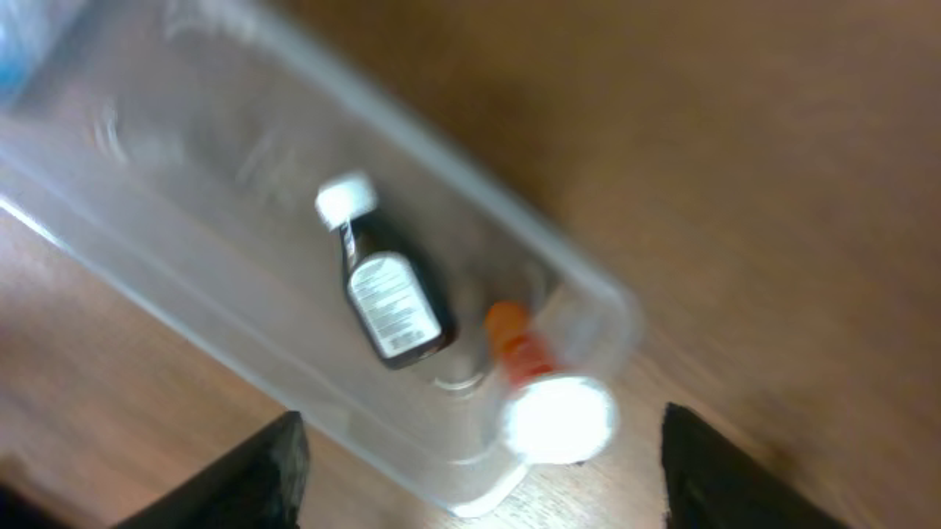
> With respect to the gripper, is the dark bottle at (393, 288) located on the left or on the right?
left
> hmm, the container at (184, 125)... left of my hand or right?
left
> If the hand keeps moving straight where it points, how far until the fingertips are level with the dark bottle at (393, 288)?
16.5 centimetres
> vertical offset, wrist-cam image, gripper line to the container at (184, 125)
2.8 centimetres up
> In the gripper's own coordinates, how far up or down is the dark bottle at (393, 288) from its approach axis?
5.3 centimetres down
